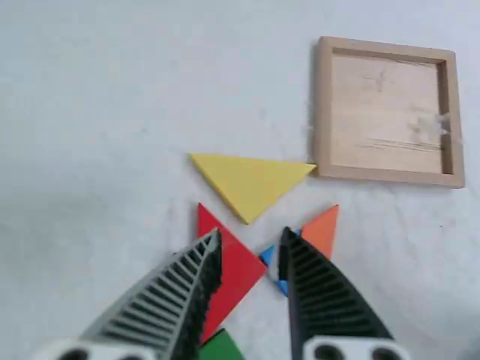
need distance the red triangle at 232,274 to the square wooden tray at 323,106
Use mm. 149 mm.
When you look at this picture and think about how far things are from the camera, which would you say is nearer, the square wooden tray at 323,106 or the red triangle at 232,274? The red triangle.
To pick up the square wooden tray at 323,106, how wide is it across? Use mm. 126 mm.
